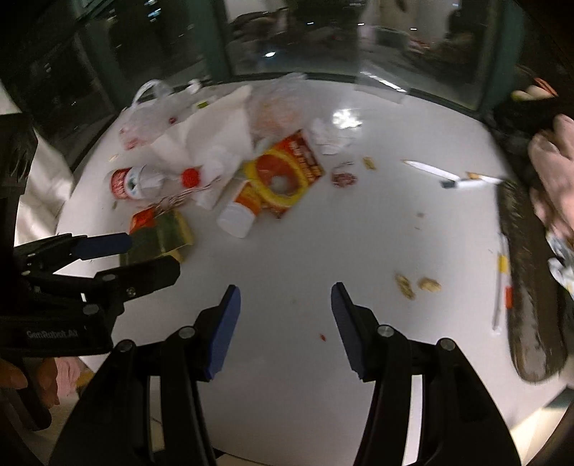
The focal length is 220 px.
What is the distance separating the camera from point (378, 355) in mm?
65

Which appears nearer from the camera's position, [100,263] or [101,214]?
[100,263]

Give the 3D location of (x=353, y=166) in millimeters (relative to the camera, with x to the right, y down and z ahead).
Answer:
(110, -114, 325)

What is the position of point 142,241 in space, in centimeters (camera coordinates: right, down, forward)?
(-19.7, 0.5, 26.0)

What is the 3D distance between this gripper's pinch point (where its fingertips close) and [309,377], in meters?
0.134

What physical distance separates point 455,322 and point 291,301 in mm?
214

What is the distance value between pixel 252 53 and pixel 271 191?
1.671ft

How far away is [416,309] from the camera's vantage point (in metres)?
0.217

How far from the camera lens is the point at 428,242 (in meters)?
0.254

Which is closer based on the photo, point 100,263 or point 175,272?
point 175,272

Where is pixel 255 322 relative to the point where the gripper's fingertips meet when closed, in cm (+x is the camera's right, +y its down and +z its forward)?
(-3.4, 5.9, 10.4)

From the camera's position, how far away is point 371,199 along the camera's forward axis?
0.293 m

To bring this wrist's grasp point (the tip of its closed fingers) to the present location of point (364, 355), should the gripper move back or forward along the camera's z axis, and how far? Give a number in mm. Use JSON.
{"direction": "back", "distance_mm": 64}

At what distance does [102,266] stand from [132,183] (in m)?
0.156

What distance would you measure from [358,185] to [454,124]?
39.7 centimetres

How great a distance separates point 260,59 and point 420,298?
0.677 metres

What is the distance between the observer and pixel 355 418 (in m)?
0.168

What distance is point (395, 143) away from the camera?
1.135ft

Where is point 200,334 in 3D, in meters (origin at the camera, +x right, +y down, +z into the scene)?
(-0.033, 0.038, 0.076)

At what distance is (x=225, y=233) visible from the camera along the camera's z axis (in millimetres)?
290

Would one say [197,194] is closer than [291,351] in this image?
No

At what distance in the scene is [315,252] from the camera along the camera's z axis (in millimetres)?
265

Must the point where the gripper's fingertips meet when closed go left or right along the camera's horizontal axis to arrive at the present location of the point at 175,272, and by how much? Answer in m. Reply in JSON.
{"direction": "left", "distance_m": 0.066}

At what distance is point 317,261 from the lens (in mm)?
259

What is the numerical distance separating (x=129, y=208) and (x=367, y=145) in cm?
45.3

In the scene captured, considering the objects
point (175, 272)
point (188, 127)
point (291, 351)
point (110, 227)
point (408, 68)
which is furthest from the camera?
point (408, 68)

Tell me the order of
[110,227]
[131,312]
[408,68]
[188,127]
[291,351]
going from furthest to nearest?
[408,68] > [110,227] > [188,127] > [131,312] > [291,351]
